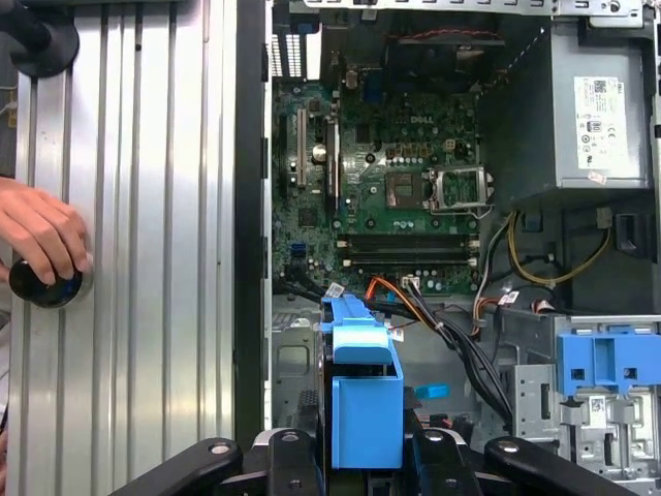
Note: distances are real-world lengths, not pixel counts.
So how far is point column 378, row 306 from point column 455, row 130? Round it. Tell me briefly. 23 cm or so.
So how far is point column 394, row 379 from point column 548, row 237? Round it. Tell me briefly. 45 cm or so.
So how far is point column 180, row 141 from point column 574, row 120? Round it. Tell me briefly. 41 cm or so.
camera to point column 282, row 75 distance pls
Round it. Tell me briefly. Roughly 45 cm from the viewpoint.
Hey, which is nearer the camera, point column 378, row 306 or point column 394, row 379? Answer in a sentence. The closer one is point column 394, row 379.
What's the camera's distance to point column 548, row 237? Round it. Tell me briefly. Roughly 48 cm from the viewpoint.
